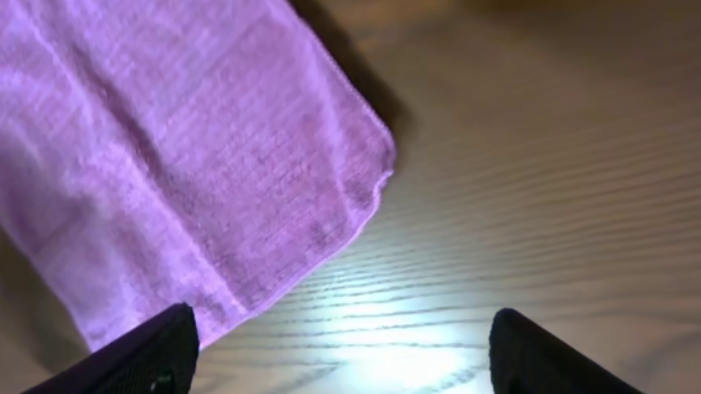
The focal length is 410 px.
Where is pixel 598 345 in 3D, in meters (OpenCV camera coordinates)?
(0.130, 0.078, 0.215)

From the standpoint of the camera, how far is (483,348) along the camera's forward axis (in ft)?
0.757

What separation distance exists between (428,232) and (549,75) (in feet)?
0.326

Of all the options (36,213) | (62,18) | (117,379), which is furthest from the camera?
(36,213)

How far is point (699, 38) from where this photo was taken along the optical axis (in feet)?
0.589

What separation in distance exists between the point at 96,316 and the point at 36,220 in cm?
8.5

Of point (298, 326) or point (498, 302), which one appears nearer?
point (498, 302)

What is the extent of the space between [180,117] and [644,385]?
0.300 meters

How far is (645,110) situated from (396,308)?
0.529 feet

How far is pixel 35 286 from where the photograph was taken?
311mm

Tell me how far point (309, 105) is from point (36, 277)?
263 mm

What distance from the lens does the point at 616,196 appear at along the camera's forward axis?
20.0 cm

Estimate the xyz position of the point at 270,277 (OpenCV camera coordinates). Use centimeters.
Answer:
(-5.0, 4.9, 24.9)

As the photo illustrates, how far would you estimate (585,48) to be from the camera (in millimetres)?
190

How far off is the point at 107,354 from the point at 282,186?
0.581ft

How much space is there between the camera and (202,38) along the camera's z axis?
23.6cm

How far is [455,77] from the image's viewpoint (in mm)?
207

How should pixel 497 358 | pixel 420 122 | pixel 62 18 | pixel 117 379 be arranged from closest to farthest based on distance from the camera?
pixel 117 379, pixel 497 358, pixel 420 122, pixel 62 18

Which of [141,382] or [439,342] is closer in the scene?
[141,382]

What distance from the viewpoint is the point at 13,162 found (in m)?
0.292

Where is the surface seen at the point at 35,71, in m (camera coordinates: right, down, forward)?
(-0.218, -0.087, 0.270)

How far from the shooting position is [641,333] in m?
0.209

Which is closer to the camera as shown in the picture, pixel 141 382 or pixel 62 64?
pixel 141 382
